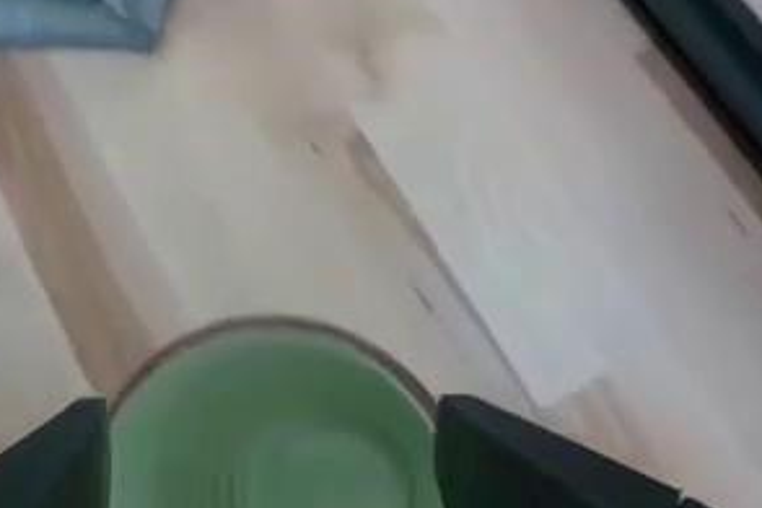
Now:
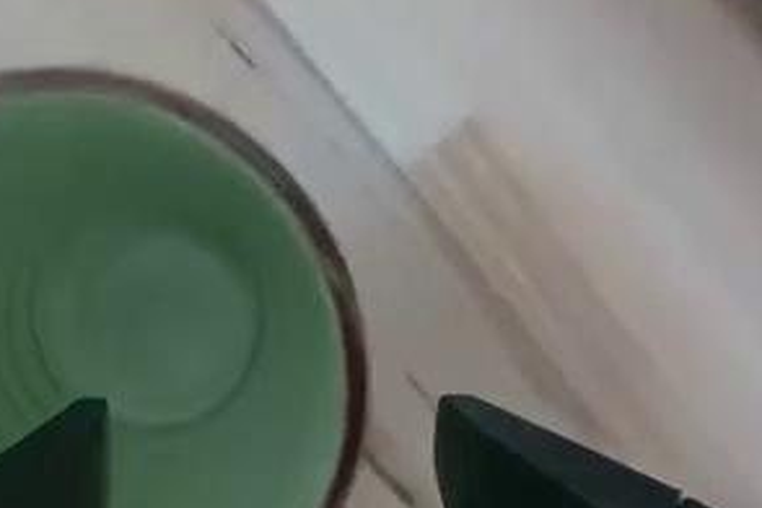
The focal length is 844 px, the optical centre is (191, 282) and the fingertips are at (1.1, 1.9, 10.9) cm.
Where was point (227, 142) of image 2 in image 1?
[398, 378]
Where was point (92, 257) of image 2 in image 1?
[289, 443]
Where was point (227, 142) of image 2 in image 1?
[398, 378]
